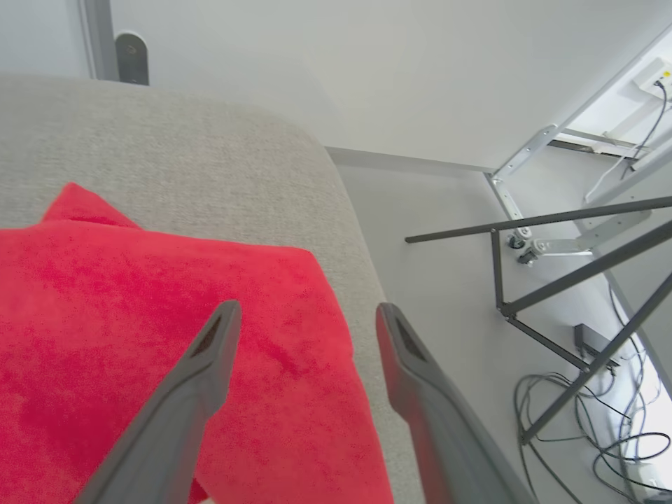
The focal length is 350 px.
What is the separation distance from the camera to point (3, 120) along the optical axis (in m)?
0.222

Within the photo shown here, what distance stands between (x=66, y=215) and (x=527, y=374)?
102.5 cm

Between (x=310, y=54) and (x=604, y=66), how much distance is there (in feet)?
2.223

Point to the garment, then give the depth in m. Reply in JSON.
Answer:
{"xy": [86, 351], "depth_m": 0.138}

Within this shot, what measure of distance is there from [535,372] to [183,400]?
1049 millimetres

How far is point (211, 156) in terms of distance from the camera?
0.954 feet

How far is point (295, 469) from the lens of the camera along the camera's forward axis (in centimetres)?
15.9

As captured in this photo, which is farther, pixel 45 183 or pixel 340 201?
pixel 340 201

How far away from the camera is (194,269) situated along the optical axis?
0.179m

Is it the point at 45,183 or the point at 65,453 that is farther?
the point at 45,183

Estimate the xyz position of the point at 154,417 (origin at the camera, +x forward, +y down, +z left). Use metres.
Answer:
(0.065, 0.033, 0.036)

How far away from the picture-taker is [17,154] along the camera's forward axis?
0.212m

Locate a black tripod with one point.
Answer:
(611, 259)

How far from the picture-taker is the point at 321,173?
34.8cm

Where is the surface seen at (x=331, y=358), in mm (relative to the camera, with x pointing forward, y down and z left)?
(193, 59, 3)

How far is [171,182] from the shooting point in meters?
0.256

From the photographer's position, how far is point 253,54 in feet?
1.874

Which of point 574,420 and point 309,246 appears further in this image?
point 574,420

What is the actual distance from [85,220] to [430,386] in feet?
0.603
